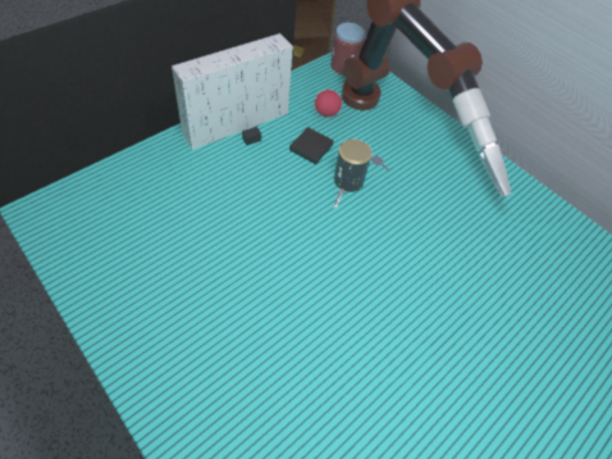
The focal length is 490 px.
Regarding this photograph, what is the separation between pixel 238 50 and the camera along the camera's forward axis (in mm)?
1082

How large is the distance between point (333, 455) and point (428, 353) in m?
0.254

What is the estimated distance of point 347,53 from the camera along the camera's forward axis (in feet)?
4.328

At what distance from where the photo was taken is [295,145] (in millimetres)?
1196

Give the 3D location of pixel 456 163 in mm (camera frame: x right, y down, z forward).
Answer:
(381, -171, 1236)

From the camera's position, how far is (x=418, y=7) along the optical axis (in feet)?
3.448

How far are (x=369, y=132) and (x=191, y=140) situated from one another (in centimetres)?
45.3

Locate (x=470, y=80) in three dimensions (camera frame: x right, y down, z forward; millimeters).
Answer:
(357, -327, 1041)

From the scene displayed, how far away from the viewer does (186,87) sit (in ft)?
3.382

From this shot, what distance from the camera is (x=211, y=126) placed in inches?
45.81

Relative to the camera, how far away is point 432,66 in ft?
3.513

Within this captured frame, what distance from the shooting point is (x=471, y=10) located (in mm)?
1356

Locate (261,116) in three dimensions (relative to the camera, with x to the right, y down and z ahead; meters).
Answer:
(-0.113, -0.292, 1.235)

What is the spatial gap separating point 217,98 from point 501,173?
642 mm

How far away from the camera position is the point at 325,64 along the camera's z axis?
1411 mm

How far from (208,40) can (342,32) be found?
0.433m
